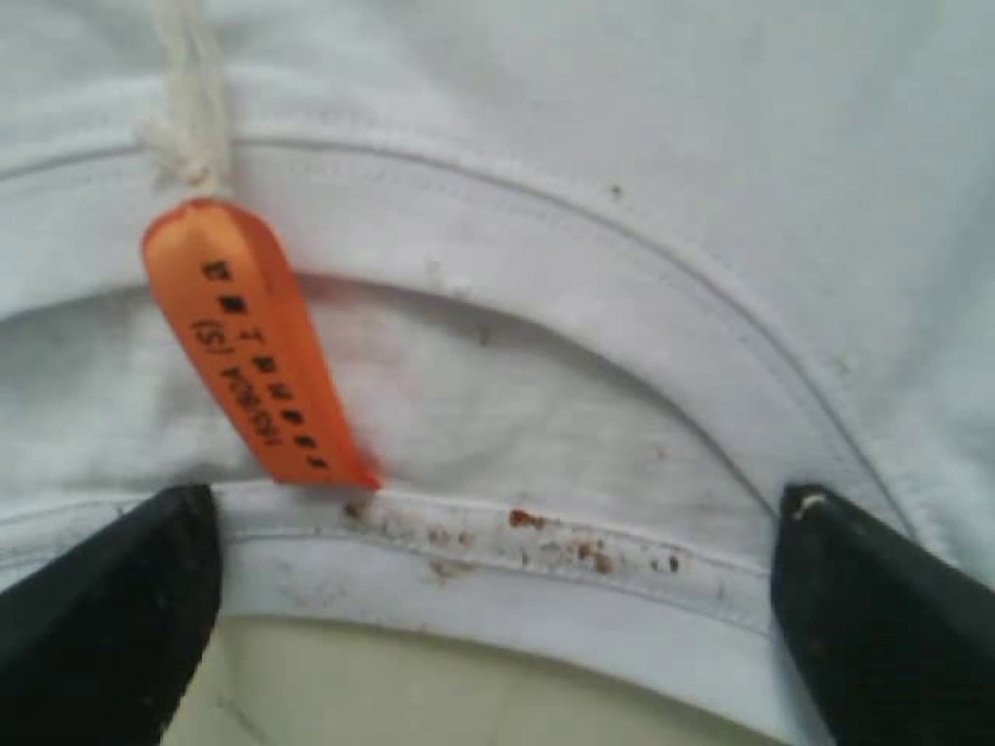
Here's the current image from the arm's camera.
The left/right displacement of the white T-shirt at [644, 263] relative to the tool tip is 1.9 cm to the right.
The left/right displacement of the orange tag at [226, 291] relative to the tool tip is 3.5 cm to the left.
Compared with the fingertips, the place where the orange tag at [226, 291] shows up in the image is higher.
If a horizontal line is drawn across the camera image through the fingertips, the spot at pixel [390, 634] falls below it.
